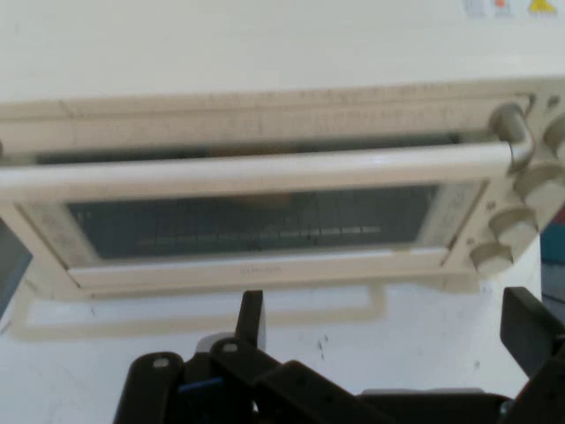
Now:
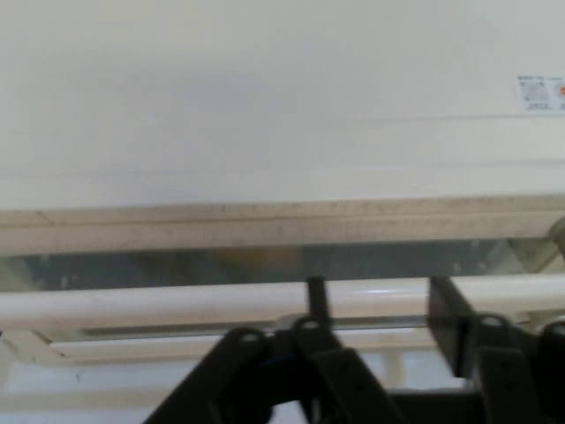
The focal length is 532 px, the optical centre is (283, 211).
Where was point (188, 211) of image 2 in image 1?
[182, 102]
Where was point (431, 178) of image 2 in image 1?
[383, 71]
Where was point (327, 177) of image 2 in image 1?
[297, 72]
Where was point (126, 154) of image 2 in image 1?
[131, 59]
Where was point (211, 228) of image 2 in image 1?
[202, 121]
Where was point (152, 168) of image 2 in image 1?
[152, 69]
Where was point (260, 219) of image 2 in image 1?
[243, 110]
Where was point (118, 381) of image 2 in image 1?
[129, 313]
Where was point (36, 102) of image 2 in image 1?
[57, 24]
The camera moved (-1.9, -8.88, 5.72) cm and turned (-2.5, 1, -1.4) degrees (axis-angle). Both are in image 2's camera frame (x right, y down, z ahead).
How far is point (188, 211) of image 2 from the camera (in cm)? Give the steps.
In image 1: (182, 102)
Lens distortion: small
Corrected for the turn = (182, 102) rotated by (2.5, -1, 1.4) degrees = (174, 75)
Parallax in y = 75 − 211 = -136 px
Pixels from centre = 75 − 211 = -136 px
Depth = (focal length × move down − pixels from centre × move ahead) ÷ parallax = (532 × (-8.88) − (-136) × 5.72) ÷ (-136) = (-4724.16 − (-777.92)) ÷ (-136) = -3946.24 ÷ (-136) = 29.0 cm
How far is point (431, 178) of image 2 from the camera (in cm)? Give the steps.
In image 1: (383, 71)
Lens distortion: small
Corrected for the turn = (383, 71) rotated by (2.5, -1, 1.4) degrees = (378, 49)
Parallax in y = 49 − 178 = -129 px
Pixels from centre = 49 − 211 = -162 px
Depth = (focal length × move down − pixels from centre × move ahead) ÷ parallax = (532 × (-8.88) − (-162) × 5.72) ÷ (-129) = (-4724.16 − (-926.64)) ÷ (-129) = -3797.52 ÷ (-129) = 29.4 cm
